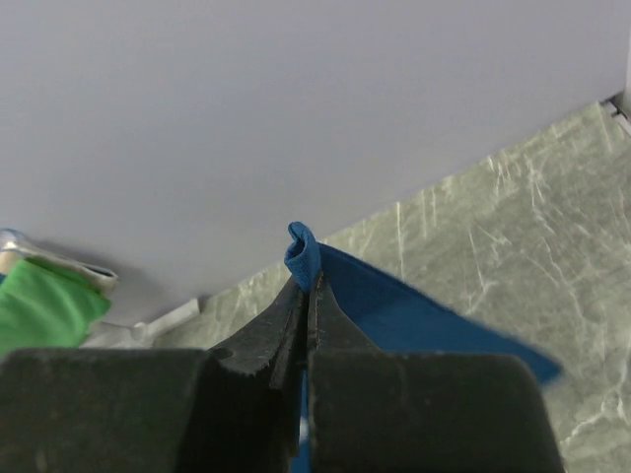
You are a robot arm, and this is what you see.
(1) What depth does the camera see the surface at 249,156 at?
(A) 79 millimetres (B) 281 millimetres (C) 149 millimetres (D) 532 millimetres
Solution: (D)
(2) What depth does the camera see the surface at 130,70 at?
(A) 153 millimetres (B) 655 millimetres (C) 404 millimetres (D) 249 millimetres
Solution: (C)
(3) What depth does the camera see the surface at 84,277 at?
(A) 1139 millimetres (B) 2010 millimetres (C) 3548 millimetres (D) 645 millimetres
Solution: (D)
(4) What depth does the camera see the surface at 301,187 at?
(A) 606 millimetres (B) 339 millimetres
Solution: (A)
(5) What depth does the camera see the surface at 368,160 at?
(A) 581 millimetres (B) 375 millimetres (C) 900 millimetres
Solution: (A)
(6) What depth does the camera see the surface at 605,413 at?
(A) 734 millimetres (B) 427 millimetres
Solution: (B)
